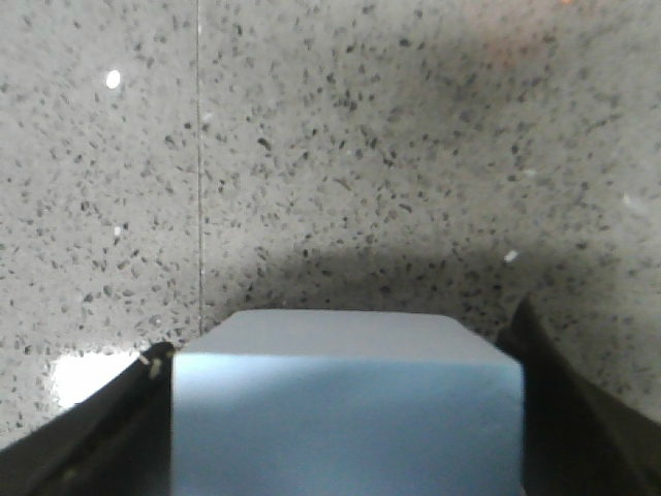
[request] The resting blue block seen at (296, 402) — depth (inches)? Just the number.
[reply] 3.4
